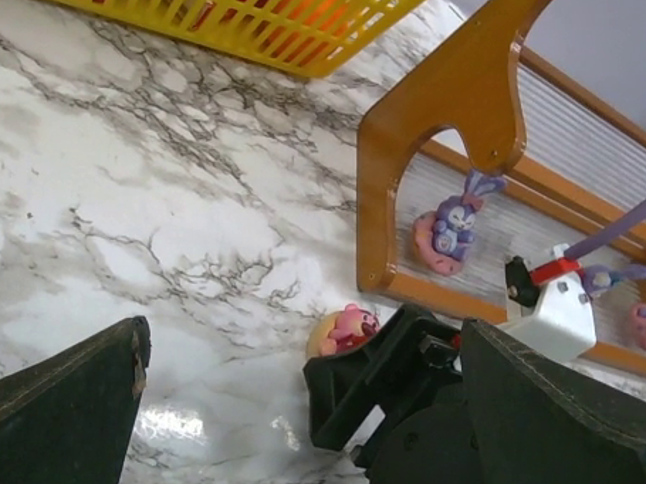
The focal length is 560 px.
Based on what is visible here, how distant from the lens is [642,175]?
0.52 meters

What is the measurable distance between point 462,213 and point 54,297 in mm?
327

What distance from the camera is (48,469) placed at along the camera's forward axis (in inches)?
3.80

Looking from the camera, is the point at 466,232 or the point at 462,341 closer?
the point at 462,341

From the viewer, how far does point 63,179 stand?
366mm

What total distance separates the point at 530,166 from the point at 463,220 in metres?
0.11

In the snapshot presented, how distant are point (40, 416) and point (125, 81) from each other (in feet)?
1.23

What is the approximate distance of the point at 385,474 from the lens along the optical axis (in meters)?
0.21

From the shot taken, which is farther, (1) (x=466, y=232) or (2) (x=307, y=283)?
(1) (x=466, y=232)

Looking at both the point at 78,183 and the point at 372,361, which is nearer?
the point at 372,361

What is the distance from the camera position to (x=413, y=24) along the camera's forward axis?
2.269 ft

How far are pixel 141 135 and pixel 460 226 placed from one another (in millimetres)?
274

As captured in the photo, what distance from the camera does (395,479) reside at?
20.4cm

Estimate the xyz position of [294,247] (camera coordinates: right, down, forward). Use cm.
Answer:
(-2.3, 0.5, 45.1)

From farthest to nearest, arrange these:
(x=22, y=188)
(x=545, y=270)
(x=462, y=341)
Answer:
1. (x=22, y=188)
2. (x=545, y=270)
3. (x=462, y=341)

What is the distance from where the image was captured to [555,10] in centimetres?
79.3

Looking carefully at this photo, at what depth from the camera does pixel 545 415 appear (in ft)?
0.30

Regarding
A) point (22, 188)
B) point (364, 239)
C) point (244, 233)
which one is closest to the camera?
point (22, 188)

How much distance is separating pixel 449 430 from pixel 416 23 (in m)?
0.61

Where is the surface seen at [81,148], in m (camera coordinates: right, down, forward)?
(-0.165, -0.064, 0.382)

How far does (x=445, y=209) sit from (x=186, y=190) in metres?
0.22

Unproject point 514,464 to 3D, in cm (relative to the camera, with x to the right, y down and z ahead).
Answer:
(3.8, 4.4, 10.6)

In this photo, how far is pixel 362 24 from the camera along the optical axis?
46.2 centimetres
